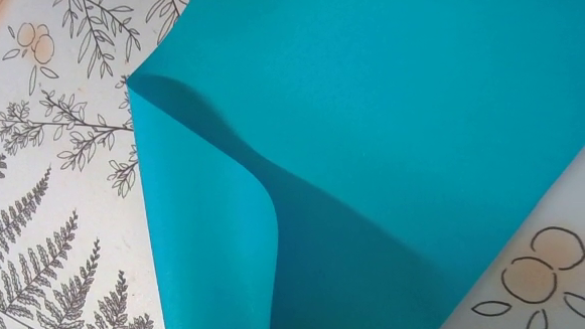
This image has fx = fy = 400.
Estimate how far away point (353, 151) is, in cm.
8.9
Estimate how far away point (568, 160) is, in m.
0.07
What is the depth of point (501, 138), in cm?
7.8
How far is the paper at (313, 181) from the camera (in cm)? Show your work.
Actual span ~ 9.6 cm
Edges: (142, 181), (552, 181)
Span in the image = 552 - 142 = 410 px
Depth = focal length * actual span / span in the image = 400 * 9.6 / 410 = 9.4 cm
